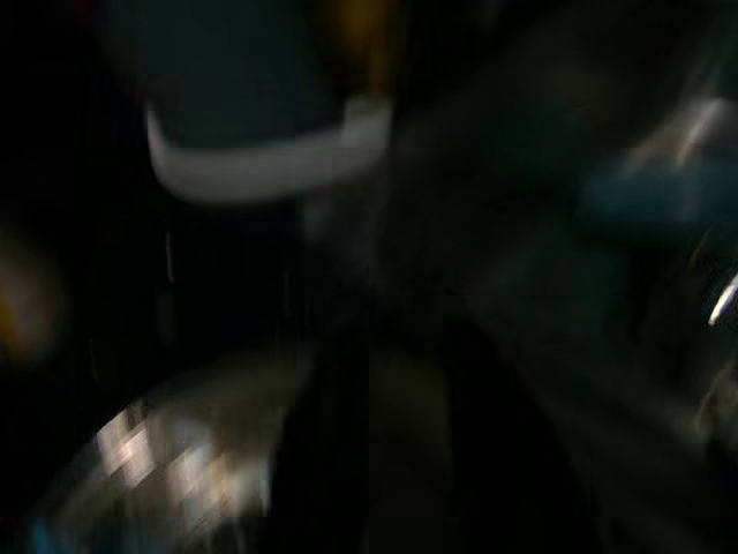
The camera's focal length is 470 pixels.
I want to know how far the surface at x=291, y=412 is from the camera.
approximately 80 mm
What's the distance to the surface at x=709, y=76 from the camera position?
approximately 483 mm
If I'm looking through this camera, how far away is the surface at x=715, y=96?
approximately 496 mm
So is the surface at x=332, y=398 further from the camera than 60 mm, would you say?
yes
